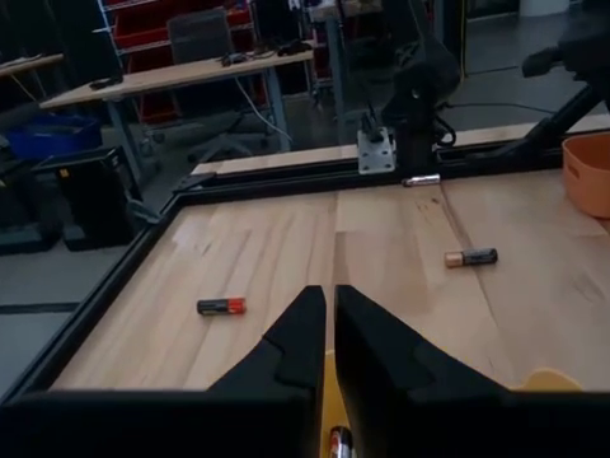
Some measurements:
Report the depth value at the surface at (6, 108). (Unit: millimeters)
3544 millimeters
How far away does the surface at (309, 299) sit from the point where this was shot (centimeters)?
9.4 centimeters
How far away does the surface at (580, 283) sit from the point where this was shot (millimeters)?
370 millimeters
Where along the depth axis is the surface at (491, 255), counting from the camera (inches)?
16.1 inches
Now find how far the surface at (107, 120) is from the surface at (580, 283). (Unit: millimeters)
3843 millimeters
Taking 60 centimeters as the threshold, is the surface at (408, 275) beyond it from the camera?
no
